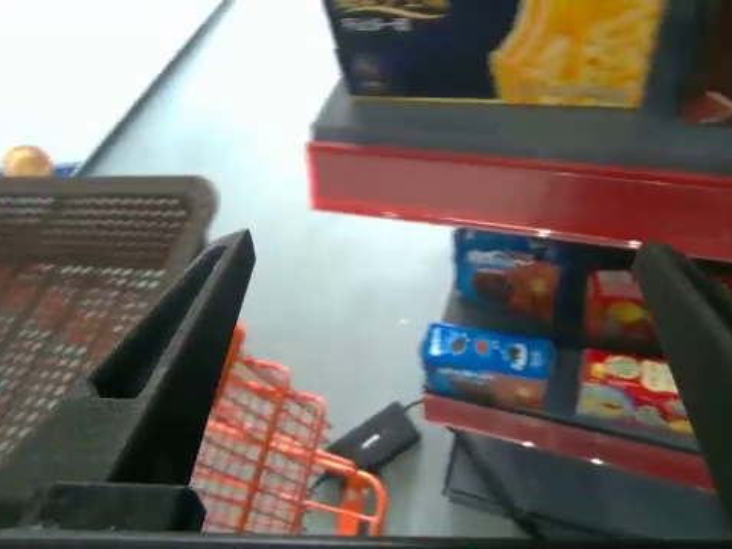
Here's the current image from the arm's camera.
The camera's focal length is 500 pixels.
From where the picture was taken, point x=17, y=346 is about 434 millimeters away.
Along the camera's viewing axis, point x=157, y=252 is 426 millimeters out.
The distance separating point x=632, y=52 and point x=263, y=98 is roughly 1666 millimeters.
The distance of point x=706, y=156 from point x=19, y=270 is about 544 millimeters.
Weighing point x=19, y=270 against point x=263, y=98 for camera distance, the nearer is point x=19, y=270.
